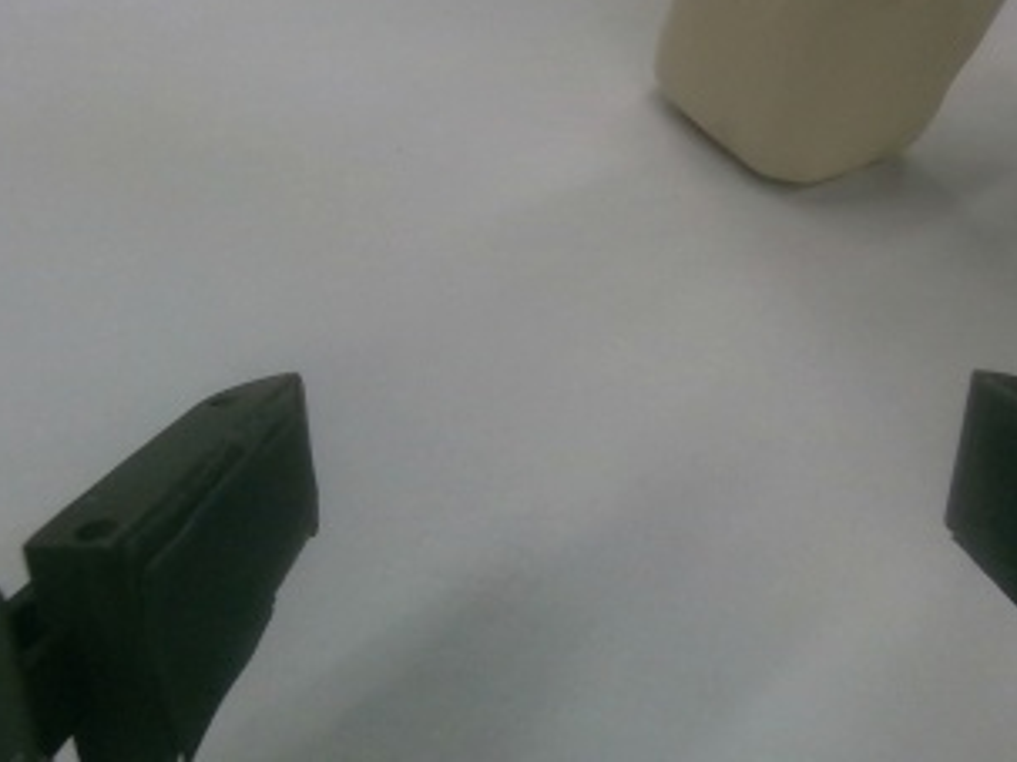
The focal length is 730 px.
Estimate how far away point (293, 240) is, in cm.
19.1
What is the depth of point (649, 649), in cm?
13.6
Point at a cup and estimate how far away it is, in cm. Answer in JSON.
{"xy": [827, 58], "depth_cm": 20.1}
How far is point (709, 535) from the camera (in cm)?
15.3
